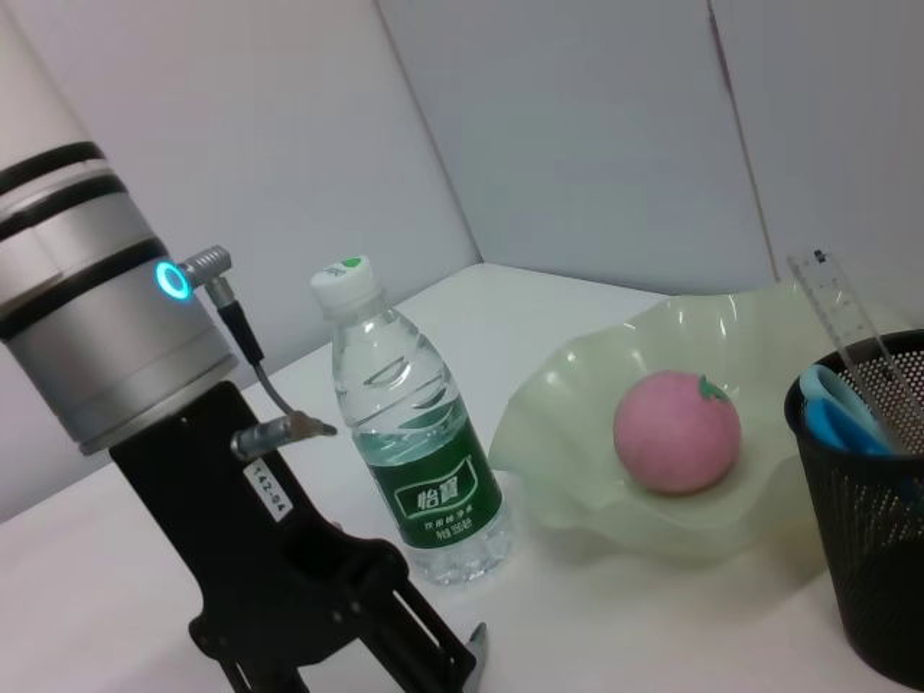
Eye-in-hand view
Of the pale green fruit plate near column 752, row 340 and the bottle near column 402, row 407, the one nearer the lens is the bottle.
